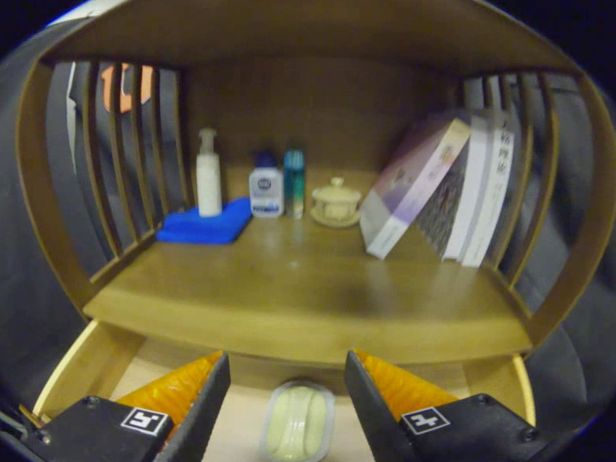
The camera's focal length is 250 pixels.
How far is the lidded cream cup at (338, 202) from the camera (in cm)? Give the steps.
Actual size ≈ 7.8 cm
Opposite edges: (312, 201), (359, 203)
Size in the image = √((359 − 312)² + (203 − 201)²) = 47 px
Distance from the camera = focal length × actual size ÷ size in the image = 250 × 7.8 ÷ 47 = 41.5 cm
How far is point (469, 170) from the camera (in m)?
0.245
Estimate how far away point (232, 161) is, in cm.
44.5
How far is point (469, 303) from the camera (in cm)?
24.0
